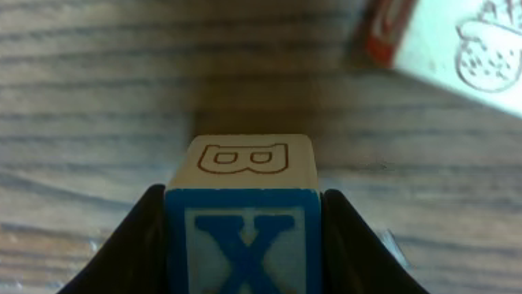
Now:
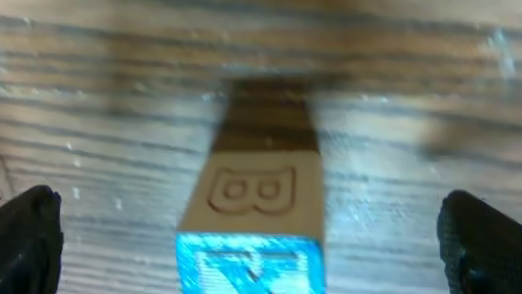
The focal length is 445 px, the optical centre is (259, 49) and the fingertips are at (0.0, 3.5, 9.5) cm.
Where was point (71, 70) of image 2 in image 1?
[11, 264]
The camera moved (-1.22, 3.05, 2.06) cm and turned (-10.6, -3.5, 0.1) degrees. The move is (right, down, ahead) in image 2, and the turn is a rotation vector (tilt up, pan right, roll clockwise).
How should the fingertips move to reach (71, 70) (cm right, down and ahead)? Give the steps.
In image 1: (11, 264)
Lens distortion: small
Without the rotation = (11, 264) rotated by (10.6, 3.5, -0.1) degrees = (61, 165)
Disparity in y = 165 - 70 = 95 px
Pixels from centre = 165 - 49 = 116 px
Depth = (focal length · move down - pixels from centre · move ahead) / disparity = (445 · 3.05 - 116 · 2.06) / 95 = (1357.25 - 238.96) / 95 = 1118.29 / 95 = 11.8 cm
Right of the camera = (x - centre x) · depth / focal length = (71 - 259) · 11.8 / 445 = -5.0 cm
Down from the camera = (y - centre y) · depth / focal length = (70 - 49) · 11.8 / 445 = 0.6 cm
Offset = (right, down, depth) - fingertips = (-5.0, 0.6, 11.8) - (0.0, 3.5, 9.5) = (-5.0, -2.9, 2.3) cm
Would closing now pinch that exact spot? no
